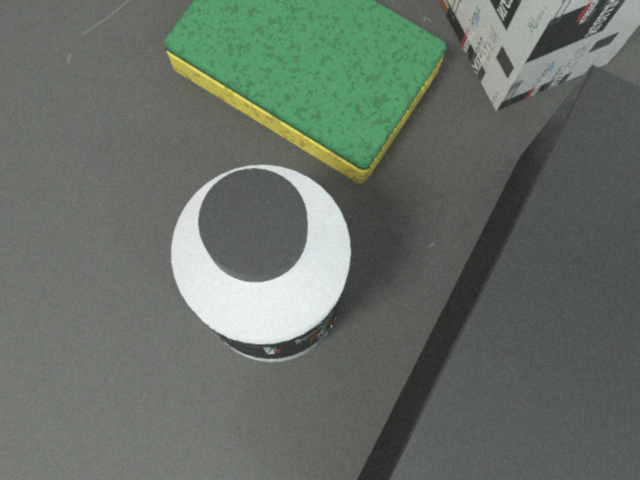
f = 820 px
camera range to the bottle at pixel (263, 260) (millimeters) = 222
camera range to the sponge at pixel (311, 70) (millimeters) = 344
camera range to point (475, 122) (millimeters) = 367
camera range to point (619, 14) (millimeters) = 313
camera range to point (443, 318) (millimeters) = 323
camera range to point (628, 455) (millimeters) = 241
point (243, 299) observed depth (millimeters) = 242
